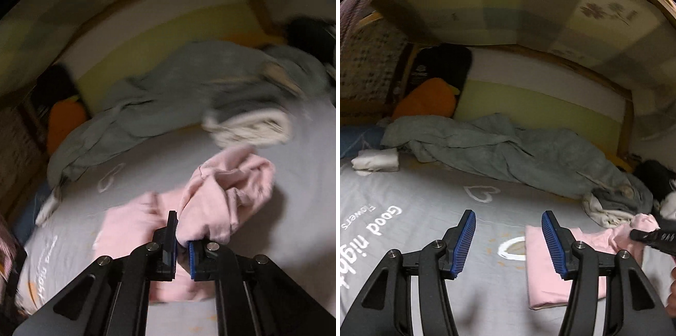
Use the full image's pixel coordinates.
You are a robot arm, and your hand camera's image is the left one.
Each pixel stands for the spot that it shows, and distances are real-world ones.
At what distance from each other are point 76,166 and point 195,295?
82.9 centimetres

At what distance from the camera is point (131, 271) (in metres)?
0.058

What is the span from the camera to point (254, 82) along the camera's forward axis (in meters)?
0.397

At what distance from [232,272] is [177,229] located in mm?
46

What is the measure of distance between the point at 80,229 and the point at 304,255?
0.452m

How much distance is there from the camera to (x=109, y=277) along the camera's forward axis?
0.057 m

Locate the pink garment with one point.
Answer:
(223, 191)

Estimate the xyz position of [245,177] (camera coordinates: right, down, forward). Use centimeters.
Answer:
(7.0, 0.9, 13.2)

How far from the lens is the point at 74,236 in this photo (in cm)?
33.6

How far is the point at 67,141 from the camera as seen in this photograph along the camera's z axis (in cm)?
81.3

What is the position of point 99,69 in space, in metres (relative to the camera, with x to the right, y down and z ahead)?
(-0.506, -0.705, 0.906)

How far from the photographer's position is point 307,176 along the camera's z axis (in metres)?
0.150

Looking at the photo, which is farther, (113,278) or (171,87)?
(171,87)

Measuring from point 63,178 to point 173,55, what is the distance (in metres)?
0.908

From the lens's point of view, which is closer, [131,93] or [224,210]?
[224,210]

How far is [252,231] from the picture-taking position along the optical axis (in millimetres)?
152

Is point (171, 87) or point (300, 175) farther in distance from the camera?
point (171, 87)

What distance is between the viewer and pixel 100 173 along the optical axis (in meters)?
0.607
